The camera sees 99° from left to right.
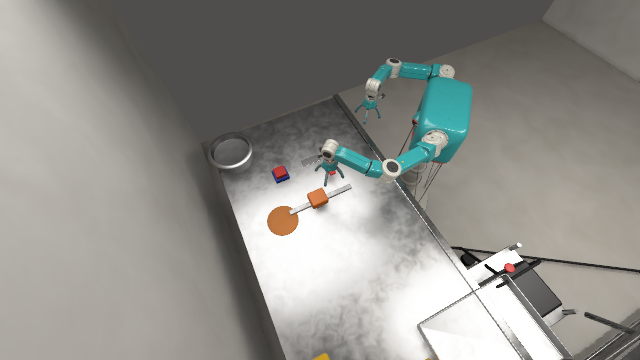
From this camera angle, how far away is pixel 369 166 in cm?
122.4

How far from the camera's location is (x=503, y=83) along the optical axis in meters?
3.381

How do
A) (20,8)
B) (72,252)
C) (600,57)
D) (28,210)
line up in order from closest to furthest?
(28,210)
(72,252)
(20,8)
(600,57)

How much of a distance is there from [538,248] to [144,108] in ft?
10.268

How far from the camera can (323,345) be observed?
1250 mm

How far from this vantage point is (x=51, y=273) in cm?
49.0

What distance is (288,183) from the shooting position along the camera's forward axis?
5.493 ft

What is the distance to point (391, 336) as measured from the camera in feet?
4.149

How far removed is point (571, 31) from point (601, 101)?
1.262 meters

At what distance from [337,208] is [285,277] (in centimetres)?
47.3

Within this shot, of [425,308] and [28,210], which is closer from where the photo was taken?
[28,210]

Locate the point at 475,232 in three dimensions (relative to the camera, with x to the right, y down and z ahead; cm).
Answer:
(139.0, 46.9, 244.3)

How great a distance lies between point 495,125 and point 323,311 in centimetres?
288.3

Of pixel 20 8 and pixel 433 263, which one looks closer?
pixel 20 8

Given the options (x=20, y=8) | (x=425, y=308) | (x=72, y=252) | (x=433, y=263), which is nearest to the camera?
(x=72, y=252)

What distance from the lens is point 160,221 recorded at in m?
1.053

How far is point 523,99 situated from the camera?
3243 mm

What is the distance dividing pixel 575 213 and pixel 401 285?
2.270 metres

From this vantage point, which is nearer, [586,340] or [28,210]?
[28,210]

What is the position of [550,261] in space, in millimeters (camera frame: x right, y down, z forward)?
(1948, 689, 2310)

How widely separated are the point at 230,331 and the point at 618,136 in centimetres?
418.2

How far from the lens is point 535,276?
4.864ft

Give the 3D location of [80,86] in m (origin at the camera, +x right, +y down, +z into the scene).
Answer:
(-0.773, -0.302, 0.883)
